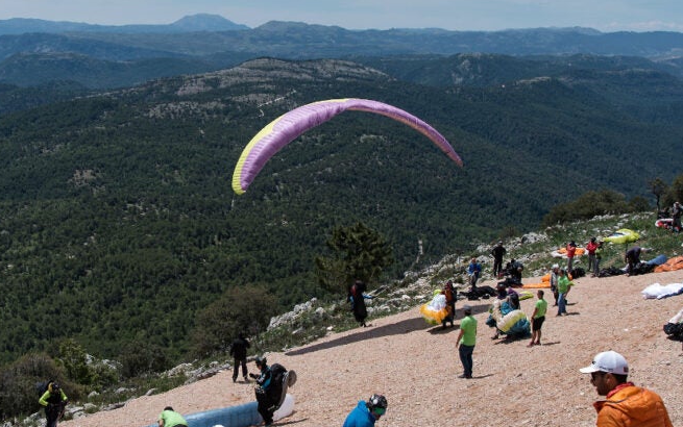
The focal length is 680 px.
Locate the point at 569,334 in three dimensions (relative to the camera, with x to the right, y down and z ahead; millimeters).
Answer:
(5727, 3090, 17902)

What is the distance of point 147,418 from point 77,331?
61885 millimetres

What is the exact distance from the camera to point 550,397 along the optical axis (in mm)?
13168

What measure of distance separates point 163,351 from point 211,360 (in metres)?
34.6

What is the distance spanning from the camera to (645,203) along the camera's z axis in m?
73.4

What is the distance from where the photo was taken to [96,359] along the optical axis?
2129 inches

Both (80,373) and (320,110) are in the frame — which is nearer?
(320,110)

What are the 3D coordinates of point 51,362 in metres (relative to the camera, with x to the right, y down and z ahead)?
(-15.78, 8.17, 35.34)

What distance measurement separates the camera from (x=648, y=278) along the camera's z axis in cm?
2333

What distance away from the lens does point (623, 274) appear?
2538cm

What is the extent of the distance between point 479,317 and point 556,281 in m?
3.07

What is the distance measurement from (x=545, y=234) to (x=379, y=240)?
1015 cm

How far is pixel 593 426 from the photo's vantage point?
11.4 meters

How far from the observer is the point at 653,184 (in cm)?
6280

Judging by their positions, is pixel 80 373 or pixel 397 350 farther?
pixel 80 373

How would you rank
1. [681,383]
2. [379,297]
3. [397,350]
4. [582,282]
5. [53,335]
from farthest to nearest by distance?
[53,335]
[379,297]
[582,282]
[397,350]
[681,383]

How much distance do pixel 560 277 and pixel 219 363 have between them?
42.6 ft

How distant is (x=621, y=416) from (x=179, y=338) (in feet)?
232

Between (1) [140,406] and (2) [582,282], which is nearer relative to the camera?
(1) [140,406]

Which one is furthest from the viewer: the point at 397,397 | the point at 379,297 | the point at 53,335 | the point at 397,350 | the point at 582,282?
the point at 53,335

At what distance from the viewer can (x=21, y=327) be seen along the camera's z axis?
74.8 metres

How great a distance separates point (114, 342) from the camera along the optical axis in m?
70.6

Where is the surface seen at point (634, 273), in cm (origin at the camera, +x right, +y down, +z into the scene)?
(1014, 211, 2491)
